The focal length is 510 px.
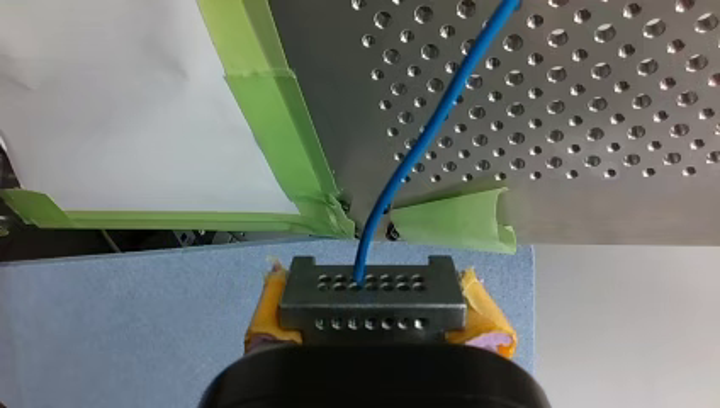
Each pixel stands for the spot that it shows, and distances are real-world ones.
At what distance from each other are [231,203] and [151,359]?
22.2 centimetres

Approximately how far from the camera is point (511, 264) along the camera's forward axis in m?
0.405

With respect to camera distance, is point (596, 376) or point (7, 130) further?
point (596, 376)

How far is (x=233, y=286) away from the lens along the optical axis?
457mm

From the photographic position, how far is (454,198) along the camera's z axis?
0.342 metres

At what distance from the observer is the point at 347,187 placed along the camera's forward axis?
1.179 ft

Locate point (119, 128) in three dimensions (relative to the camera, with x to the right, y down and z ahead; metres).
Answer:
(-0.173, -0.064, 0.367)

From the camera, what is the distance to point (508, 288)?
0.428 m

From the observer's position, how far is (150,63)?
0.311 m

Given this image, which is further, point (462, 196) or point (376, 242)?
point (376, 242)

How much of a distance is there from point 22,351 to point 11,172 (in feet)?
0.667

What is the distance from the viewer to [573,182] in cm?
31.1

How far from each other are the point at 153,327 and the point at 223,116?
26.5 cm

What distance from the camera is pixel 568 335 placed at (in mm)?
626

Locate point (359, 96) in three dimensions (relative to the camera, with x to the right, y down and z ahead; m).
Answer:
(-0.002, -0.070, 0.294)

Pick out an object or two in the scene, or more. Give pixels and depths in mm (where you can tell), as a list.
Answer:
- green tape [281, 128]: 328 mm
- blue cable [433, 128]

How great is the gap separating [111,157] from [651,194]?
14.89 inches

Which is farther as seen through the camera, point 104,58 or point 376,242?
point 376,242
